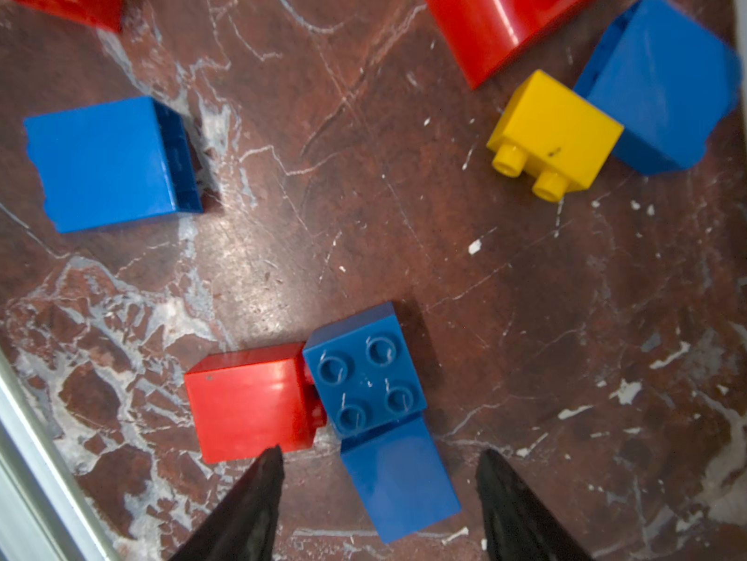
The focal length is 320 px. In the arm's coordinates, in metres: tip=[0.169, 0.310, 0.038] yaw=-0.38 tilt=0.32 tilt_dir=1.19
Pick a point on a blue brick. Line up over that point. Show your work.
Blue brick: at (357, 357)
Going straight down, the gripper lands at: (371, 431)
Gap right in the image ~ -0.004 m
Gap up in the image ~ 0.027 m
Image right, in the arm's axes = (cos(yaw), sin(yaw)) = (cos(-0.38), sin(-0.38)) = (0.929, -0.371)
Image up, in the arm's axes = (-sin(yaw), cos(yaw)) = (0.371, 0.929)
Move = gap right * image right + gap up * image up = -0.004 * (0.929, -0.371) + 0.027 * (0.371, 0.929) = (0.006, 0.027) m
New position = tip + move = (0.169, 0.310) + (0.006, 0.027) = (0.175, 0.337) m
Distance to move = sqrt(0.006**2 + 0.027**2) = 0.028 m
Lined up to begin with (within 0.02 m)? 0.028 >= 0.02, so no
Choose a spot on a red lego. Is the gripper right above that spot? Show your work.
Red lego: at (254, 400)
Going straight down, the gripper lands at: (371, 431)
Gap right in the image ~ -0.040 m
Gap up in the image ~ 0.011 m
Image right, in the arm's axes = (cos(yaw), sin(yaw)) = (cos(-0.38), sin(-0.38)) = (0.929, -0.371)
Image up, in the arm's axes = (-sin(yaw), cos(yaw)) = (0.371, 0.929)
Move = gap right * image right + gap up * image up = -0.040 * (0.929, -0.371) + 0.011 * (0.371, 0.929) = (-0.033, 0.025) m
New position = tip + move = (0.169, 0.310) + (-0.033, 0.025) = (0.136, 0.335) m
Distance to move = sqrt((-0.033)**2 + 0.025**2) = 0.041 m
Lined up (within 0.02 m)? 0.041 >= 0.02, so no
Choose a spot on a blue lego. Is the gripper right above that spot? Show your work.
Blue lego: at (108, 153)
Going straight down, the gripper lands at: (371, 431)
Gap right in the image ~ -0.078 m
Gap up in the image ~ 0.085 m
Image right, in the arm's axes = (cos(yaw), sin(yaw)) = (cos(-0.38), sin(-0.38)) = (0.929, -0.371)
Image up, in the arm's axes = (-sin(yaw), cos(yaw)) = (0.371, 0.929)
Move = gap right * image right + gap up * image up = -0.078 * (0.929, -0.371) + 0.085 * (0.371, 0.929) = (-0.041, 0.108) m
New position = tip + move = (0.169, 0.310) + (-0.041, 0.108) = (0.128, 0.418) m
Distance to move = sqrt((-0.041)**2 + 0.108**2) = 0.116 m
Lined up (within 0.02 m)? 0.116 >= 0.02, so no
